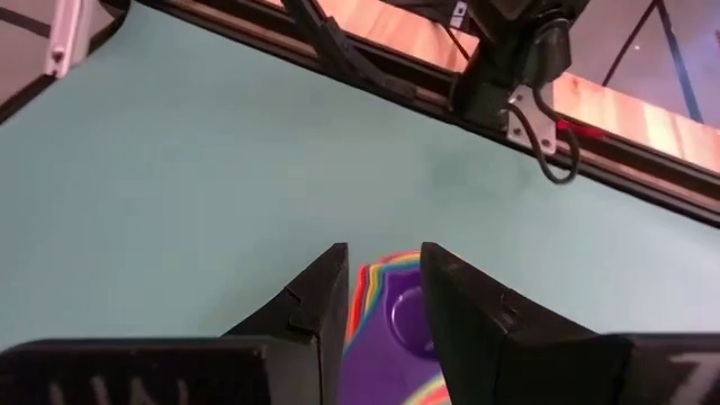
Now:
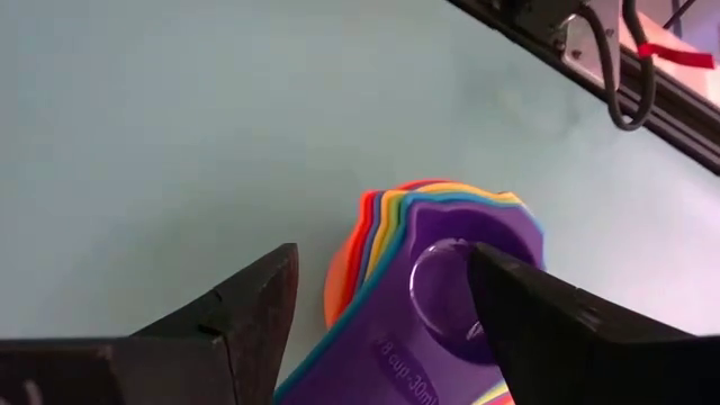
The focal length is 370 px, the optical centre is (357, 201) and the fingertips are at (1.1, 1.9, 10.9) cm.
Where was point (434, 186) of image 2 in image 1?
[399, 258]
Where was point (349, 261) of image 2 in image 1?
[354, 310]
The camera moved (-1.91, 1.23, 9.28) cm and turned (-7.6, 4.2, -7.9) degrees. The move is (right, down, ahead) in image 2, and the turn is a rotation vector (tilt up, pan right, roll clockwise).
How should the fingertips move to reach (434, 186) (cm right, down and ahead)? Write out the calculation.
Same point in image 1: (399, 258)
Lens distortion: small
Without the rotation = (399, 258) rotated by (7.6, -4.2, 7.9) degrees = (367, 212)
Disparity in x = 367 − 434 = -67 px
Pixels from centre = 367 − 357 = 10 px
Depth = (focal length × move right − pixels from centre × move ahead) ÷ disparity = (370 × (-1.91) − 10 × 9.28) ÷ (-67) = (-706.7 − 92.8) ÷ (-67) = -799.5 ÷ (-67) = 11.9 cm
Right of the camera = (x − centre x) × depth ÷ focal length = (434 − 357) × 11.9 ÷ 370 = 2.5 cm
Down from the camera = (y − centre y) × depth ÷ focal length = (186 − 201) × 11.9 ÷ 370 = -0.5 cm
From the fingertips = (right, down, depth) − fingertips = (2.5, -0.5, 11.9) − (1.1, 1.9, 10.9) = (1.4, -2.4, 1.0) cm
Between the fingers? no
